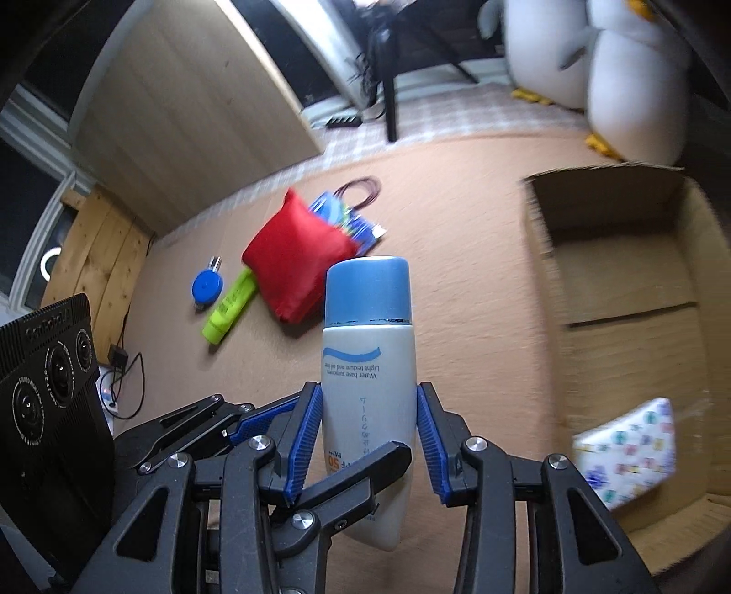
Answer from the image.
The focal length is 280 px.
Which one is more distant from the lens: the point at column 517, row 442 or the point at column 188, row 204? -> point at column 188, row 204
The point at column 335, row 84 is less than 80 cm from camera, true? (Y/N) -> Y
For the point at column 286, row 87 and the point at column 262, row 209, which is farther from the camera? -> point at column 262, row 209
Please tell me the depth of the point at column 249, row 199 as seen from the camera. Answer in centimeters. Number only. -> 41.1
